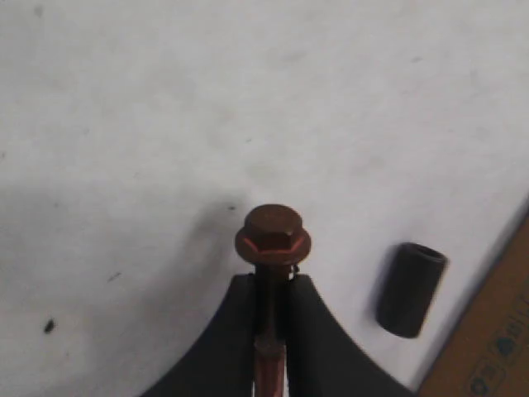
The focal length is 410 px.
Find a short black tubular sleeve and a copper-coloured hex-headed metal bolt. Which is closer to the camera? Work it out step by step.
Short black tubular sleeve: pixel (410, 289), depth ≈ 16.3 cm
Copper-coloured hex-headed metal bolt: pixel (273, 234), depth ≈ 8.9 cm
Depths: 8.9 < 16.3
Closer: copper-coloured hex-headed metal bolt
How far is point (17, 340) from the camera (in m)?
0.121
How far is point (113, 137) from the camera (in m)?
0.112
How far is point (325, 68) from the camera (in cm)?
13.2
